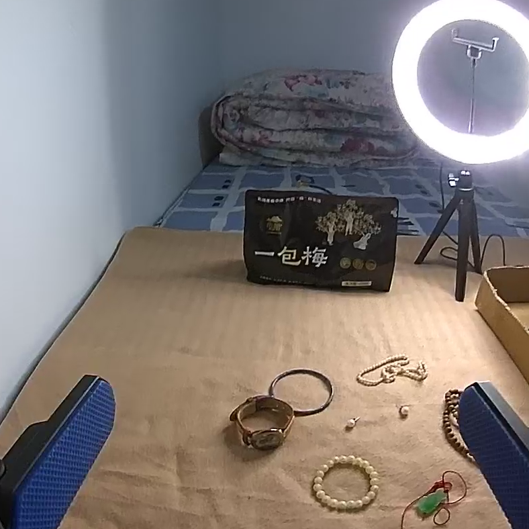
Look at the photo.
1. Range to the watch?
37.2 cm
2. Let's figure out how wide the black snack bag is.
14.3 cm
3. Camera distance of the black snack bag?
63.1 cm
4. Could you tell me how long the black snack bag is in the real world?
23.3 cm
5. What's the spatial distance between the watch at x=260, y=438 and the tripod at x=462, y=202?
47.8 cm
